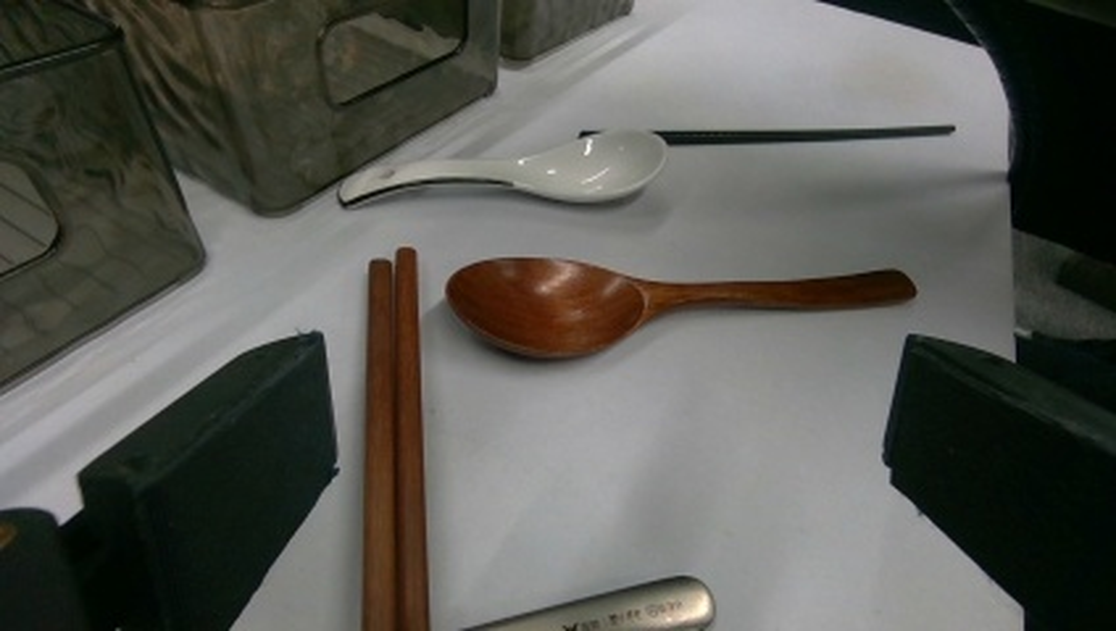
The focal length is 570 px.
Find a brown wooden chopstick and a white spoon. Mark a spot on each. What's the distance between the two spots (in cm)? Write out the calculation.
Brown wooden chopstick: pixel (409, 361), depth: about 16.9 cm
White spoon: pixel (593, 169), depth: about 24.7 cm
Gap in the image plane: about 9.7 cm
Depth gap = 24.7 - 16.9 = 7.8 cm
Total distance = sqrt(gap in the image plane^2 + depth gap^2) = sqrt(9.7^2 + 7.8^2) = 12.4 cm
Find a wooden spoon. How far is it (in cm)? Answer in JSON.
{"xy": [551, 308], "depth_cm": 18.4}
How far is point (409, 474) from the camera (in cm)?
14.7
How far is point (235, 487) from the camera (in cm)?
6.3
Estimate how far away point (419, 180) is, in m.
0.224
